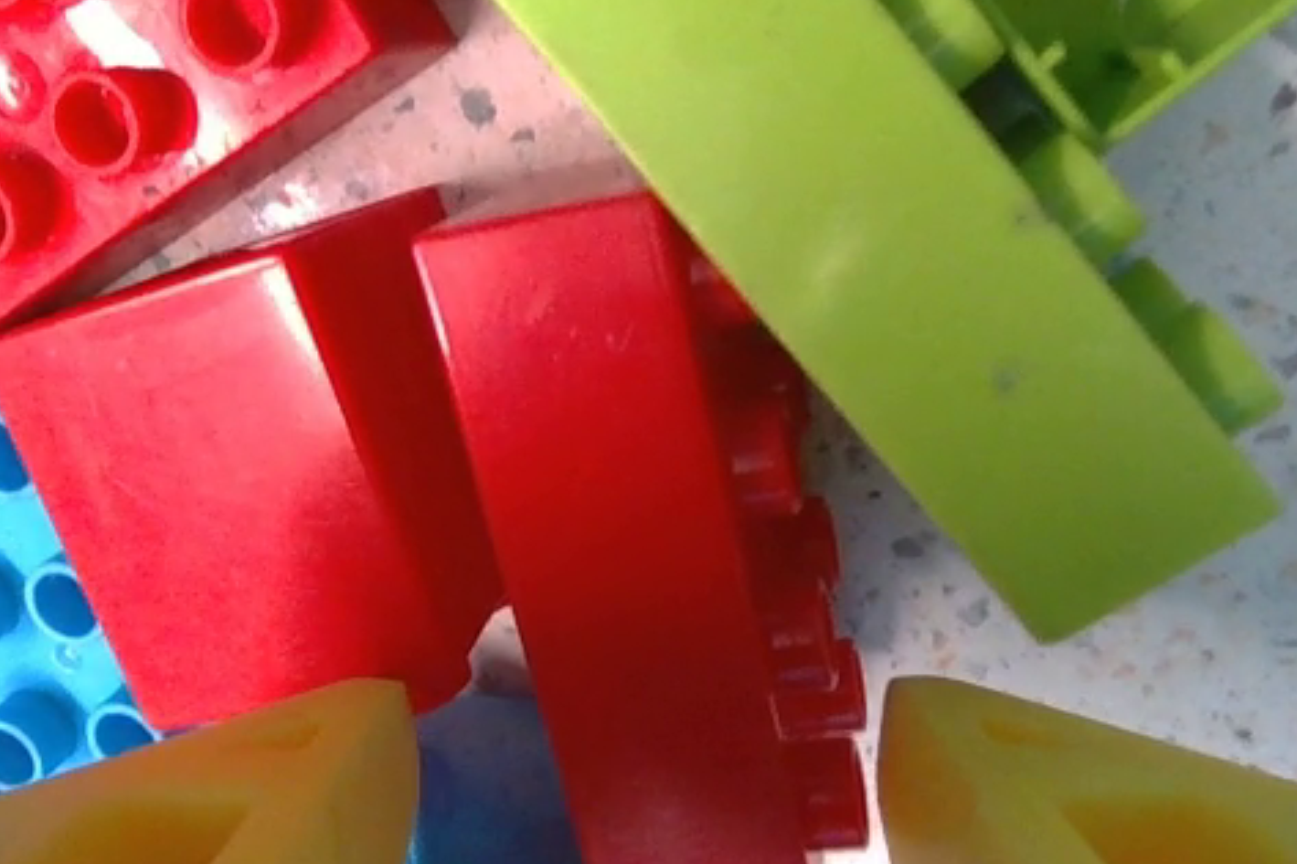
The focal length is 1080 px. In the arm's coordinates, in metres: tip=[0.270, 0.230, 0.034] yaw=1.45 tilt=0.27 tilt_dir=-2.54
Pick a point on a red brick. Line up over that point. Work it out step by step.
Red brick: pixel (640, 566)
Spot straight below the gripper: (645, 728)
Offset right in the picture: about 0.001 m
Offset up in the picture: about 0.018 m
Picture right, in the arm's axes = (cos(yaw), sin(yaw)) = (cos(1.45), sin(1.45)) = (0.121, 0.993)
Picture up, in the arm's axes = (-sin(yaw), cos(yaw)) = (-0.993, 0.121)
Move = offset right * picture right + offset up * picture up = 0.001 * (0.121, 0.993) + 0.018 * (-0.993, 0.121) = (-0.018, 0.003) m
Goal = tip + move = (0.270, 0.230) + (-0.018, 0.003) = (0.252, 0.233) m
Distance to move = sqrt((-0.018)^2 + 0.003^2) = 0.018 m
Already lined up (within 0.02 m)? 0.018 < 0.02, so yes
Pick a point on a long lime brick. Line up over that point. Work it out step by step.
Long lime brick: pixel (873, 209)
Spot straight below the gripper: (645, 728)
Offset right in the picture: about 0.018 m
Offset up in the picture: about 0.046 m
Picture right, in the arm's axes = (cos(yaw), sin(yaw)) = (cos(1.45), sin(1.45)) = (0.121, 0.993)
Picture up, in the arm's axes = (-sin(yaw), cos(yaw)) = (-0.993, 0.121)
Move = offset right * picture right + offset up * picture up = 0.018 * (0.121, 0.993) + 0.046 * (-0.993, 0.121) = (-0.043, 0.023) m
Goal = tip + move = (0.270, 0.230) + (-0.043, 0.023) = (0.227, 0.253) m
Distance to move = sqrt((-0.043)^2 + 0.023^2) = 0.049 m
Already lined up (within 0.02 m)? 0.049 >= 0.02, so no
